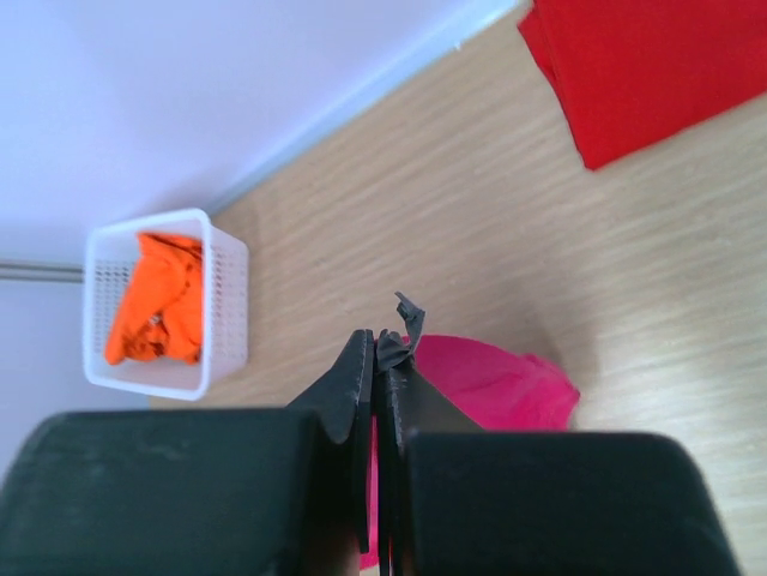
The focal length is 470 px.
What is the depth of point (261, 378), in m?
0.709
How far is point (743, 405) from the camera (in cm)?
38.9
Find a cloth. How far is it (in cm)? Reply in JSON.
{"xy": [638, 71], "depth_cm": 42.3}
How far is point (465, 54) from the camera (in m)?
0.543
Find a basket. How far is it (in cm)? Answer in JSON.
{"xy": [113, 255], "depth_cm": 83.0}
